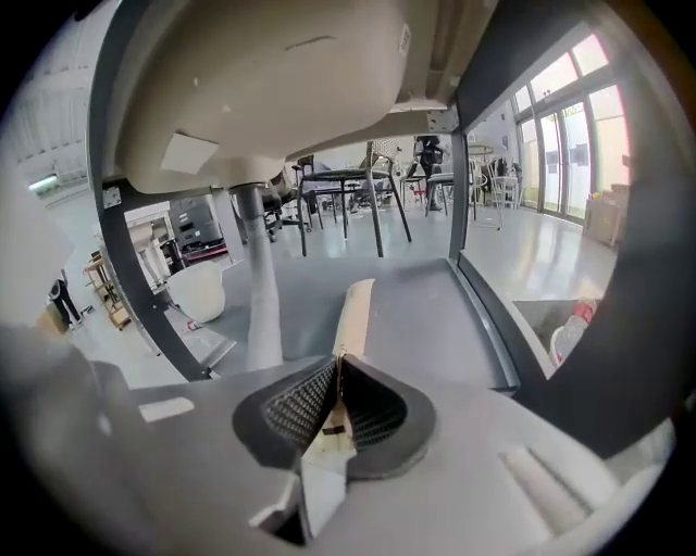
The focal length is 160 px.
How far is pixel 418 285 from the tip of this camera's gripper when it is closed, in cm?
18.8

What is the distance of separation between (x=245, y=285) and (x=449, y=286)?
1.324 feet

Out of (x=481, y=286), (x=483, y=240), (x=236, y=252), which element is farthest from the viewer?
(x=483, y=240)

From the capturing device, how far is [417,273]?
0.913ft

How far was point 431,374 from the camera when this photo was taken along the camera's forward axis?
0.392ft

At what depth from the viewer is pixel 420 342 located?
15.1cm

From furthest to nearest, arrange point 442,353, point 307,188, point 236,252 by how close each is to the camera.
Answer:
point 307,188 → point 236,252 → point 442,353

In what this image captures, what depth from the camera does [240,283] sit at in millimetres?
345

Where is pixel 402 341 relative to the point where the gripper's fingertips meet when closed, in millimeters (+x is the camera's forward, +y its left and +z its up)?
(50, -65, -16)

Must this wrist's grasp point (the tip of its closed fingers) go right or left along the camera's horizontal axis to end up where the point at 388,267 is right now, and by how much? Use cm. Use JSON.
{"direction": "right", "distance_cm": 8.8}

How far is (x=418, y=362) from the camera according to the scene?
0.434 feet

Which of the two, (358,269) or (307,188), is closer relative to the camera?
(358,269)

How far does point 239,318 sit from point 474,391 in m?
0.305

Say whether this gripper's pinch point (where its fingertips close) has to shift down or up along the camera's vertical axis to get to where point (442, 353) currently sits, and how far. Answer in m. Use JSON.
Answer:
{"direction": "down", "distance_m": 0.023}

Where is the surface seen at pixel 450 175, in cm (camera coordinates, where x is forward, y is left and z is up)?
(136.0, -106.7, 100.7)

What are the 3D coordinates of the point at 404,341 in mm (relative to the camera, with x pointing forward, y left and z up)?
(156, -59, -69)

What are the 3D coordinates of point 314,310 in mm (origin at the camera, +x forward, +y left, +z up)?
(221, 43, -50)

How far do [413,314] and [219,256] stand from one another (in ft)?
4.877

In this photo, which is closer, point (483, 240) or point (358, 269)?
point (358, 269)

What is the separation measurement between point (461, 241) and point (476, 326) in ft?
0.683

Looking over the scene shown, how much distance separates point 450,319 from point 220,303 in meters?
0.331

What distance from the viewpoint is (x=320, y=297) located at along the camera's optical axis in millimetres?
246

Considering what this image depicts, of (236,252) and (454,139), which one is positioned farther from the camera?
(236,252)

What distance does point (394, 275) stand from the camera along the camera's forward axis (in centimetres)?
27.9

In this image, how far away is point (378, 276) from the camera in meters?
0.279

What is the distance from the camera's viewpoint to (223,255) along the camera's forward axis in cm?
116.9

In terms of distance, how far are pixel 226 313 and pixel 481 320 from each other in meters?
0.377
